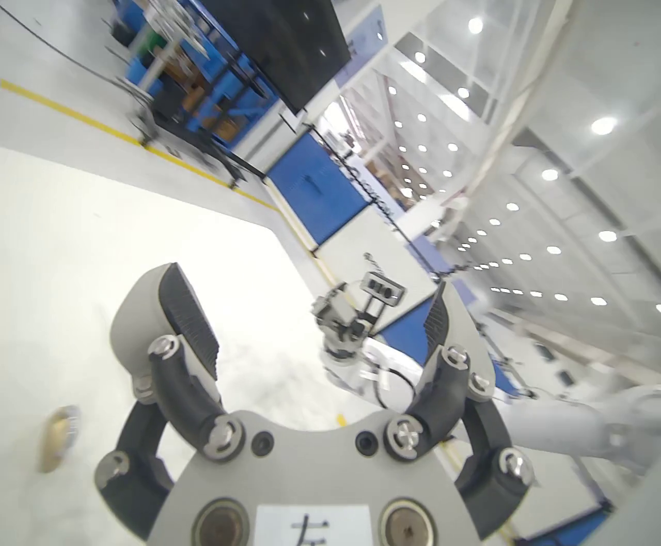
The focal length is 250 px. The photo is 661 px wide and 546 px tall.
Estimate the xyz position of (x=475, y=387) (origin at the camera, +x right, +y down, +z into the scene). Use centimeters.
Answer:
(5.0, 3.7, 7.7)

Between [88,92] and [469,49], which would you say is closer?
[88,92]

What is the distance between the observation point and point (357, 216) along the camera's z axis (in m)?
3.097

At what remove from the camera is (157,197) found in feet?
1.625

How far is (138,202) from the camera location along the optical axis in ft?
1.452

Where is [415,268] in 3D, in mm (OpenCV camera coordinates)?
(1064, -53, 2776)

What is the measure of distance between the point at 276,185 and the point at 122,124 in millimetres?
2006

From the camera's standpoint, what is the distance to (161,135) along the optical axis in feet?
7.076

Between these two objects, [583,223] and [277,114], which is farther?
[583,223]

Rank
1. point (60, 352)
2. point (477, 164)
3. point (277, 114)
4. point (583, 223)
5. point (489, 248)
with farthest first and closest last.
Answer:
point (489, 248) > point (477, 164) > point (583, 223) > point (277, 114) > point (60, 352)

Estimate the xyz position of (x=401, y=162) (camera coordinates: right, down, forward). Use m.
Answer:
(1.849, -2.569, 5.653)

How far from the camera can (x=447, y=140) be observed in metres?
4.606

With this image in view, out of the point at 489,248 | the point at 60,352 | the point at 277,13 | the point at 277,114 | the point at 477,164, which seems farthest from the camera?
the point at 489,248

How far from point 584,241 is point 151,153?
575.4cm

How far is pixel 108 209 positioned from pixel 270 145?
10.975ft

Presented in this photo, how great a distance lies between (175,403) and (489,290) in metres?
7.090

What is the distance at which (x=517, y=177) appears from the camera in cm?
407.6

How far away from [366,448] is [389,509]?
13 millimetres

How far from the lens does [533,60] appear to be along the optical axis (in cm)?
242.4

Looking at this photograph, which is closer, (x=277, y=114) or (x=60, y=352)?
(x=60, y=352)

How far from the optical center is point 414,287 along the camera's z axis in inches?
110.39

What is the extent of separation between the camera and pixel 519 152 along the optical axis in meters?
3.740

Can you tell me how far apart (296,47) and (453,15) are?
105.06 inches
